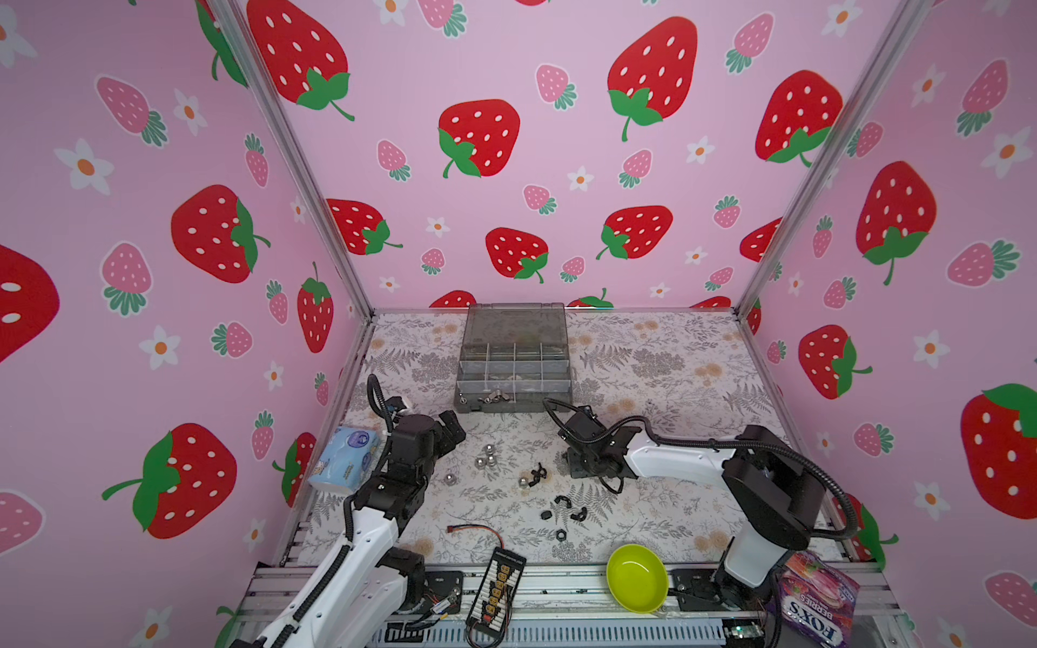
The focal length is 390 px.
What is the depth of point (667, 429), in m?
0.98
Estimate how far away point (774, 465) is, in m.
0.52
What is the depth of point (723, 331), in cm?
119.1
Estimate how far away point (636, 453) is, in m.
0.62
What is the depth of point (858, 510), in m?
0.82
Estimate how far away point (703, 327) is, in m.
1.20
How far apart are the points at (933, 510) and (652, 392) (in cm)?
55.0
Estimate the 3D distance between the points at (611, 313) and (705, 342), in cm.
28.6
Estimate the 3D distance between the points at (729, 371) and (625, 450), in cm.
60.7
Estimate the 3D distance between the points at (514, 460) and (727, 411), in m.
0.56
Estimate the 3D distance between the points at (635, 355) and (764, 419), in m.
0.36
